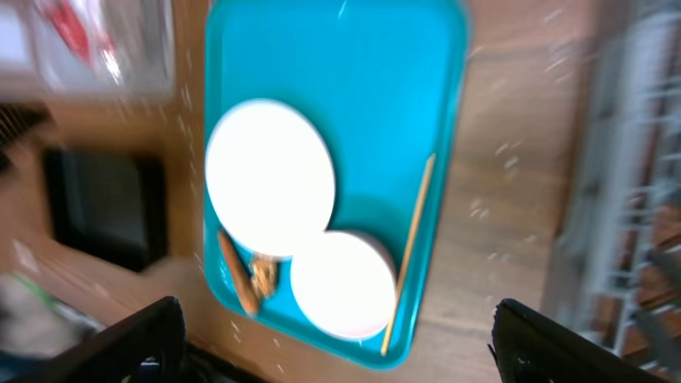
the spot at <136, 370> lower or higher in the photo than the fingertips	lower
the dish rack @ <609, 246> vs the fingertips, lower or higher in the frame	higher
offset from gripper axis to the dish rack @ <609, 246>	6.5 inches right; 1.8 inches down
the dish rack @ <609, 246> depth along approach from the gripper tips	4.1 inches
